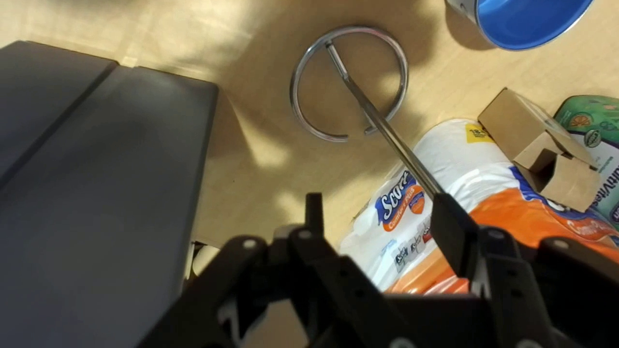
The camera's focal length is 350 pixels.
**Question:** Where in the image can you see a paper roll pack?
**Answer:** column 411, row 227

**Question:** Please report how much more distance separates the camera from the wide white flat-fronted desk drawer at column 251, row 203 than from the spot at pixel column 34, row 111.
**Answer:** No wide white flat-fronted desk drawer in view, so I can't say.

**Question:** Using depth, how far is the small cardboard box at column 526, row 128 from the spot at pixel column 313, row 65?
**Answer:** 0.236 meters

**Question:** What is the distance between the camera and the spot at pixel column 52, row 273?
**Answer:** 0.172 meters

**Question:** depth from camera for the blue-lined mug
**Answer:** 0.314 meters

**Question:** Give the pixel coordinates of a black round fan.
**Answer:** I'd need a view that shows the black round fan, and this one doesn't.

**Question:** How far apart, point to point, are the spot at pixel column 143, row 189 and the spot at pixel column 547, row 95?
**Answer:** 0.458 meters

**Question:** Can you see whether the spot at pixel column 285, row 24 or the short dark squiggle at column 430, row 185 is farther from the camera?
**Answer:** The camera can't see the short dark squiggle from here.

